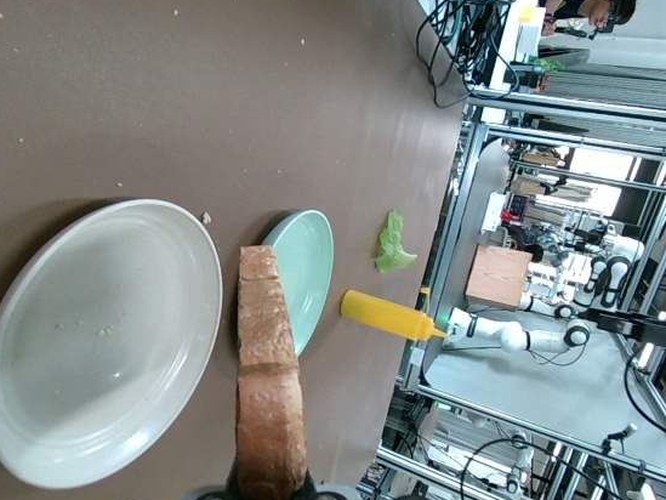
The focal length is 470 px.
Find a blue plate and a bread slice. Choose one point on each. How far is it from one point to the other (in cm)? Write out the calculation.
Blue plate: at (301, 240), depth ~ 55.9 cm
Bread slice: at (271, 459), depth ~ 11.5 cm
Difference across the image ~ 9.9 cm
Depth difference = 55.9 - 11.5 = 44.4 cm
Total distance = sqrt(difference across the image**2 + depth difference**2) = sqrt(9.9**2 + 44.4**2) = 45.5 cm
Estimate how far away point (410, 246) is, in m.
1.174
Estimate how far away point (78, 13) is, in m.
0.248
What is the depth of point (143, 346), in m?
0.364
